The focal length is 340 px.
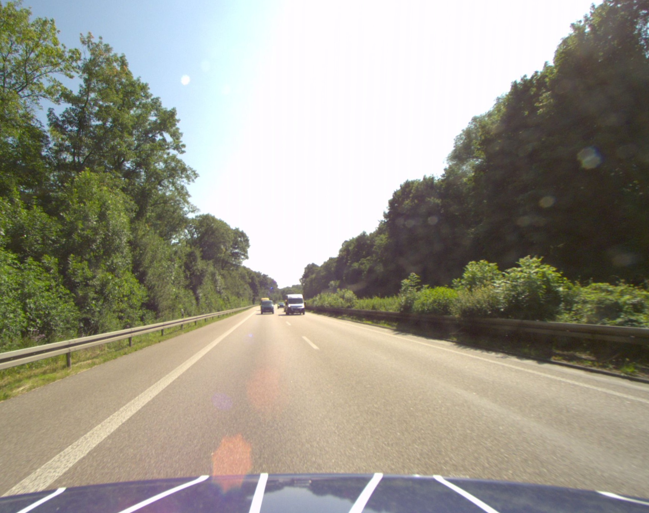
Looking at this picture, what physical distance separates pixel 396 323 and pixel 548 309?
9.47m

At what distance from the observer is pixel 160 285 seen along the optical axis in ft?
70.4

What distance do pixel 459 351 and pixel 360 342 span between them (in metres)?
3.68

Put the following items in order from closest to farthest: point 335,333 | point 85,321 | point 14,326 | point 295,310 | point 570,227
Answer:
1. point 14,326
2. point 85,321
3. point 335,333
4. point 570,227
5. point 295,310

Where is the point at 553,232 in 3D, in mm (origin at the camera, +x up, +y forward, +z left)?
(1480, 29711, -16774)

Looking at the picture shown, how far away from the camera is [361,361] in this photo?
29.7ft

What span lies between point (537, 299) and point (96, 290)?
1533 centimetres

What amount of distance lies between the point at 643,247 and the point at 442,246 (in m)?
25.7

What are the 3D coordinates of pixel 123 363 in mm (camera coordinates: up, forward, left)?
(-3056, 8594, 5835)

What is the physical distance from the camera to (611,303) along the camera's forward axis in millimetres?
8796

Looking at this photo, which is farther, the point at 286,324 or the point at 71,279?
the point at 286,324

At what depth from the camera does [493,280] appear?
1453 cm

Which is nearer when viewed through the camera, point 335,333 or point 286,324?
point 335,333

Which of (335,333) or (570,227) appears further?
(570,227)

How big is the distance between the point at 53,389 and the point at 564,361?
11.1m

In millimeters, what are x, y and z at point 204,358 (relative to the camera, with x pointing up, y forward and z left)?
(-3106, 9624, 3725)

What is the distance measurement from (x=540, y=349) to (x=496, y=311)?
170 centimetres

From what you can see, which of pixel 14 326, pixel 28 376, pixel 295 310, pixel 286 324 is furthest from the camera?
pixel 295 310

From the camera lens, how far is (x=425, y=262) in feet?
168

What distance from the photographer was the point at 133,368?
8.02 meters

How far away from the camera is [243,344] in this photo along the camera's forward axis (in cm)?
1285

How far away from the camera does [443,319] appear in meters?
13.6

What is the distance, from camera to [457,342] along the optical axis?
39.2ft
